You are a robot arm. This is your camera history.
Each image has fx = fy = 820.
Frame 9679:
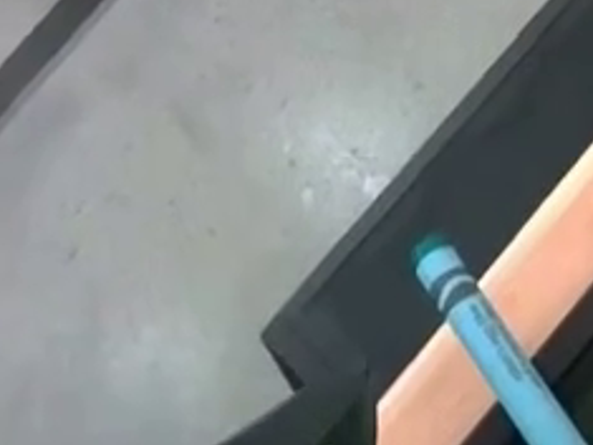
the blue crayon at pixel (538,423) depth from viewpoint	14 cm
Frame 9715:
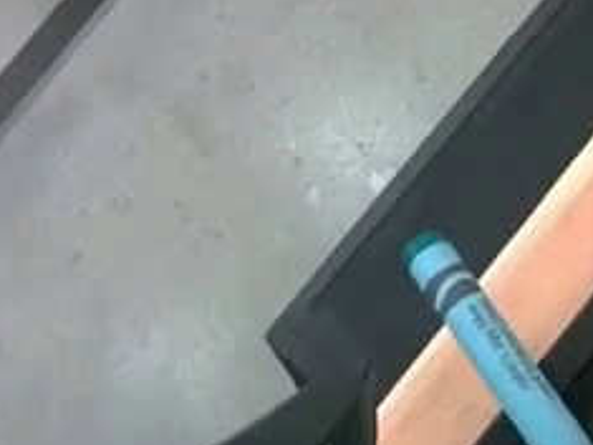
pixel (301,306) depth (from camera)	58 cm
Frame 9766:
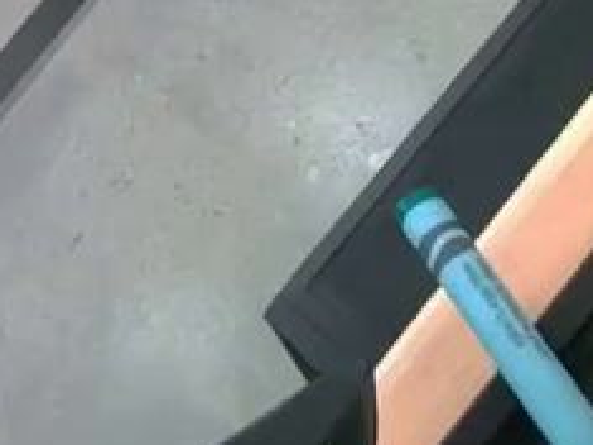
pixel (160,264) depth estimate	120 cm
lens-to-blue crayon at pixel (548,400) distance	12 cm
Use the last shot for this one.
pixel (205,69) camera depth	125 cm
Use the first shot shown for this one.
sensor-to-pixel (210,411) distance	112 cm
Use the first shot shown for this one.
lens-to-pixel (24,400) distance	125 cm
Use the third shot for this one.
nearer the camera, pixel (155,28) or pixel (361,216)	pixel (361,216)
